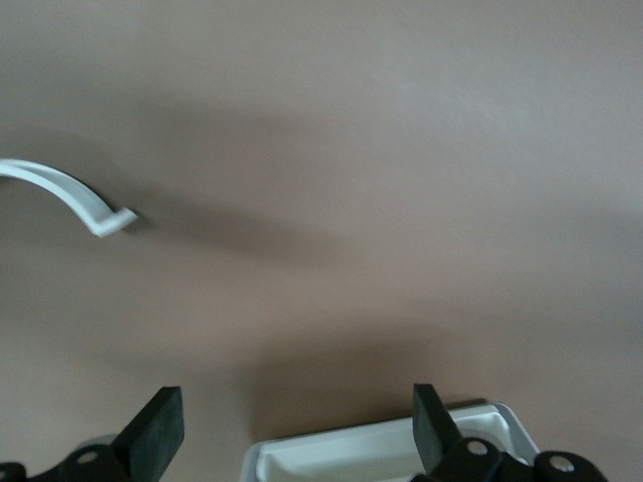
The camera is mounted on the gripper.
Operator: Give the 3D distance separating the surface at column 601, row 58 and the curved white strip near column 70, row 195. (in cm) Leave out the unit.
Robot: 42.6
Operator: At what distance from the camera does the curved white strip near column 70, row 195 appear? (in cm) Leave out the unit.
Robot: 30.2
Operator: I want to know how far the surface at column 442, row 135 is from the surface at column 576, row 233. (in cm) Leave out the unit.
Robot: 15.8
Operator: I'd like the distance from the camera to the surface at column 442, row 135. (in cm) Leave out the unit.
Robot: 31.6
Operator: Compute the norm of the vector from the surface at column 108, row 417 to the surface at column 250, row 33. (in cm) Leave out the unit.
Robot: 39.7
Operator: Compute the depth of the surface at column 108, row 417 in camera coordinates. (in cm) Leave out the unit.
Robot: 40.5
